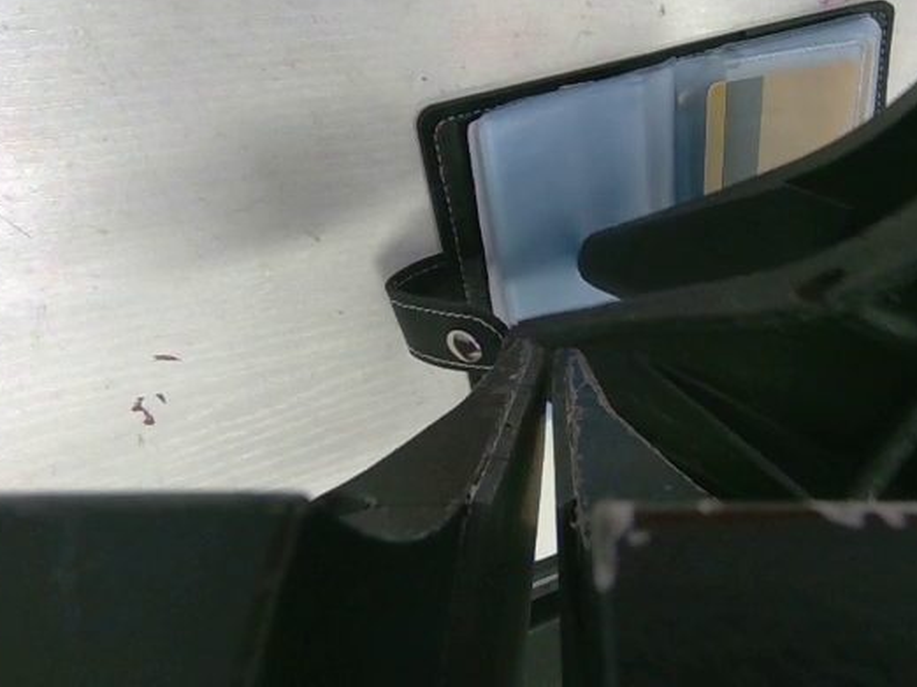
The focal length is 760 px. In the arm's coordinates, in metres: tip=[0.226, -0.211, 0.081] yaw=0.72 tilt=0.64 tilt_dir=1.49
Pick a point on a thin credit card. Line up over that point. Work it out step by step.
Thin credit card: pixel (777, 115)
Where the gripper would land: (433, 234)
Error right in the image ≈ 0.105 m
Error up in the image ≈ 0.023 m
Image right, in the arm's axes = (cos(yaw), sin(yaw)) = (cos(0.72), sin(0.72)) = (0.752, 0.659)
Image up, in the arm's axes = (-sin(yaw), cos(yaw)) = (-0.659, 0.752)
Move = error right × image right + error up × image up = 0.105 × (0.752, 0.659) + 0.023 × (-0.659, 0.752) = (0.064, 0.086) m
Goal = tip + move = (0.226, -0.211) + (0.064, 0.086) = (0.290, -0.125) m
Distance to move = √(0.064² + 0.086²) = 0.107 m
Already lined up (within 0.02 m)? 0.107 ≥ 0.02, so no
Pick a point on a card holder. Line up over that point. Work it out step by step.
Card holder: pixel (564, 151)
Where the gripper would land: (433, 234)
Error right in the image ≈ 0.036 m
Error up in the image ≈ 0.020 m
Image right, in the arm's axes = (cos(yaw), sin(yaw)) = (cos(0.72), sin(0.72)) = (0.752, 0.659)
Image up, in the arm's axes = (-sin(yaw), cos(yaw)) = (-0.659, 0.752)
Move = error right × image right + error up × image up = 0.036 × (0.752, 0.659) + 0.020 × (-0.659, 0.752) = (0.014, 0.039) m
Goal = tip + move = (0.226, -0.211) + (0.014, 0.039) = (0.240, -0.172) m
Distance to move = √(0.014² + 0.039²) = 0.041 m
Already lined up (within 0.02 m)? 0.041 ≥ 0.02, so no
